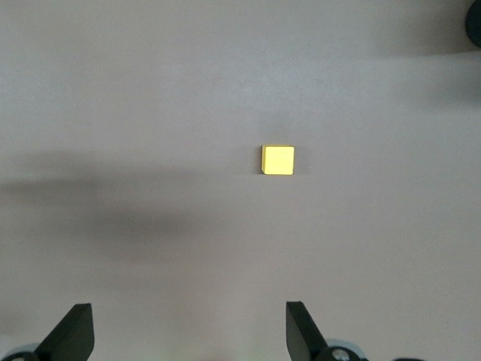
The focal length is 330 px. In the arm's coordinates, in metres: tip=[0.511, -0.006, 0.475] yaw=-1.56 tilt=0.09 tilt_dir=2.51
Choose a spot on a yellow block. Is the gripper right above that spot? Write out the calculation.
Yellow block: pixel (278, 157)
Where the gripper would land: (216, 173)
Offset right in the image ≈ 0.110 m
Offset up in the image ≈ 0.035 m
Image right, in the arm's axes = (cos(yaw), sin(yaw)) = (cos(-1.56), sin(-1.56)) = (0.011, -1.000)
Image up, in the arm's axes = (-sin(yaw), cos(yaw)) = (1.000, 0.011)
Move = offset right * image right + offset up * image up = 0.110 * (0.011, -1.000) + 0.035 * (1.000, 0.011) = (0.036, -0.110) m
Target = tip + move = (0.511, -0.006) + (0.036, -0.110) = (0.547, -0.116) m
Length of the move = sqrt(0.036^2 + (-0.110)^2) = 0.116 m
Lined up (within 0.02 m)? 0.116 >= 0.02, so no
